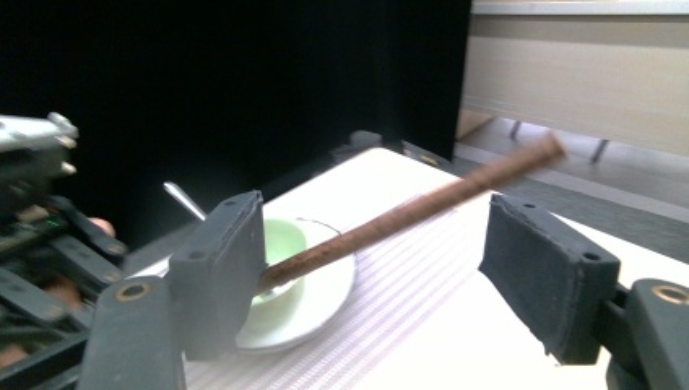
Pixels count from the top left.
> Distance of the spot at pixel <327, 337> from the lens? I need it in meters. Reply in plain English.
Roughly 0.34 m.
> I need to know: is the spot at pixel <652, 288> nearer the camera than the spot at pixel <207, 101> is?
Yes
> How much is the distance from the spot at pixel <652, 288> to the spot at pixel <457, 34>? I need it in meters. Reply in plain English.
~1.34 m
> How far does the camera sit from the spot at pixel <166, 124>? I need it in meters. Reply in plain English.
Around 1.17 m.
